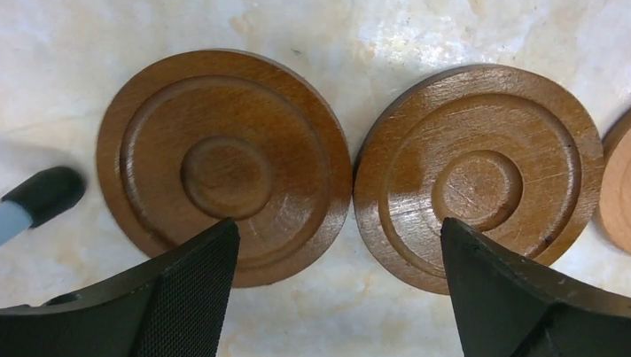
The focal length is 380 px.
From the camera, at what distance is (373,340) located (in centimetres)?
21.1

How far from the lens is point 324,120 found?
0.515ft

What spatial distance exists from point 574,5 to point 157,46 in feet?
0.55

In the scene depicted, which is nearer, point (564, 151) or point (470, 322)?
point (470, 322)

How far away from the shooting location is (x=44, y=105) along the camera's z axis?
0.17 meters

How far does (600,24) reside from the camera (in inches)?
5.75

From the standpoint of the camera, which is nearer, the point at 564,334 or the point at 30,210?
the point at 564,334

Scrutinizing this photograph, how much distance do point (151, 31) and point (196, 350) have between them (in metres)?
0.12

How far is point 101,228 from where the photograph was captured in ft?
0.63

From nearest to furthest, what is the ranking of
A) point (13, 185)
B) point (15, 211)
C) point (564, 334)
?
point (564, 334), point (15, 211), point (13, 185)

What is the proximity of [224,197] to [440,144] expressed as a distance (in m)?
0.10

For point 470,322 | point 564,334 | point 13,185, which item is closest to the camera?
point 564,334

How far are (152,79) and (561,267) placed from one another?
21.2 cm

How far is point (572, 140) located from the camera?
0.15m

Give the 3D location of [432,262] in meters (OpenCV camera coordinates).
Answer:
(0.056, 0.040, 0.180)

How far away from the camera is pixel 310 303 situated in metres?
0.20

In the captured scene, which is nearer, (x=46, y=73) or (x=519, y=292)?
(x=519, y=292)

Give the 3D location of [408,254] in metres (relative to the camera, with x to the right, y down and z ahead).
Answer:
(0.044, 0.036, 0.178)

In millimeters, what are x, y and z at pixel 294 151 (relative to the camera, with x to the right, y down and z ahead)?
(-9, -11, 164)

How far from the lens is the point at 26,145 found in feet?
0.58

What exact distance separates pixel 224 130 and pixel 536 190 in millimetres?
139

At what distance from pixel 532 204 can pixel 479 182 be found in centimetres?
2.7

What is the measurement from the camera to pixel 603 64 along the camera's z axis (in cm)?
15.2
